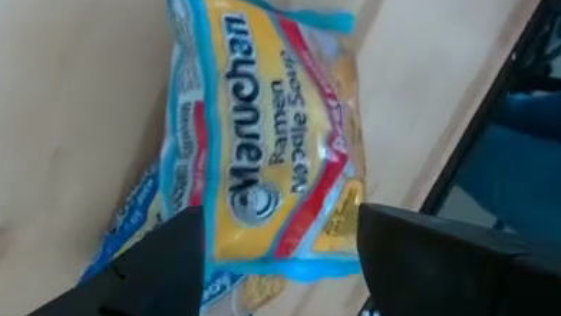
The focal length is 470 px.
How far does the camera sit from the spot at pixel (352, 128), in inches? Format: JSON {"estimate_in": 9.0}
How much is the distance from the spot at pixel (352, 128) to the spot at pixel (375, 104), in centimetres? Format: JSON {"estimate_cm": 9.8}
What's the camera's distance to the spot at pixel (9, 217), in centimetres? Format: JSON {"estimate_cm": 21.4}
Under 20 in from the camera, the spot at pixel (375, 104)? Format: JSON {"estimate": true}
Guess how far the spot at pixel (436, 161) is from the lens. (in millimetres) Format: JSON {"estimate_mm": 358}
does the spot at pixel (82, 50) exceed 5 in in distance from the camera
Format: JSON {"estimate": true}
